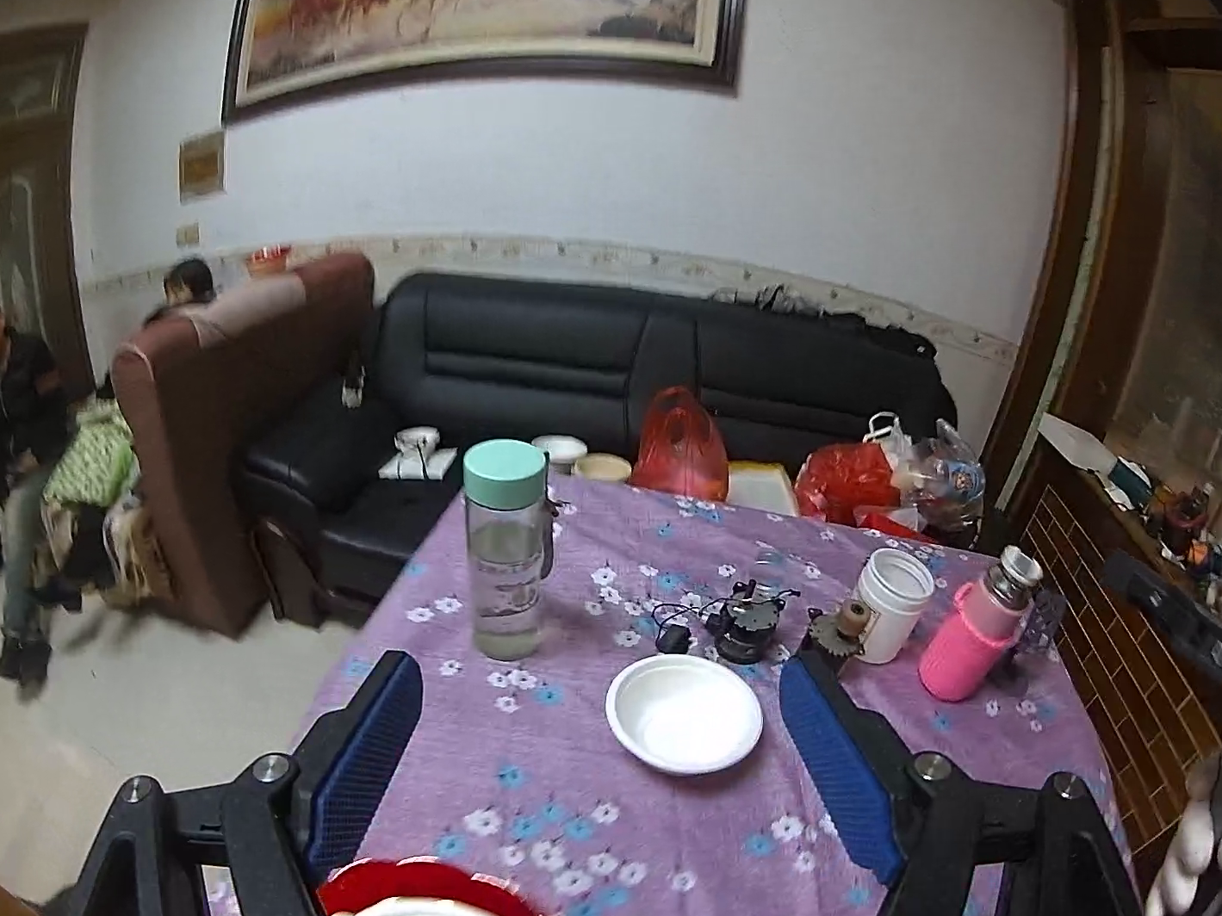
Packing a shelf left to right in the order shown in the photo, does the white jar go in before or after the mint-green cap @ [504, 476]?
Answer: after
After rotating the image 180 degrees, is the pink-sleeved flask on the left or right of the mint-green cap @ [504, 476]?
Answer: left
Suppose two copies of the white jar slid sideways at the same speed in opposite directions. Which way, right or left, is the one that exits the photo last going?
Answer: left
